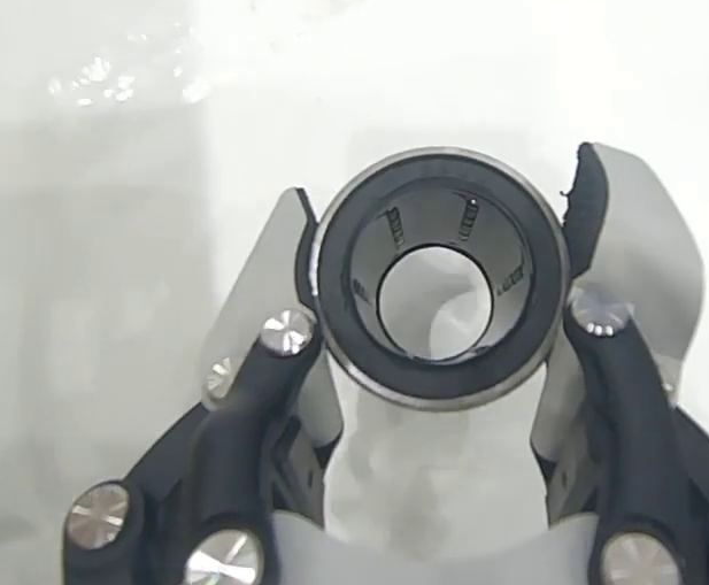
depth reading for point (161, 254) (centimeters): 21.4
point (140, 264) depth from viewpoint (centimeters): 21.4
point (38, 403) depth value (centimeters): 21.5
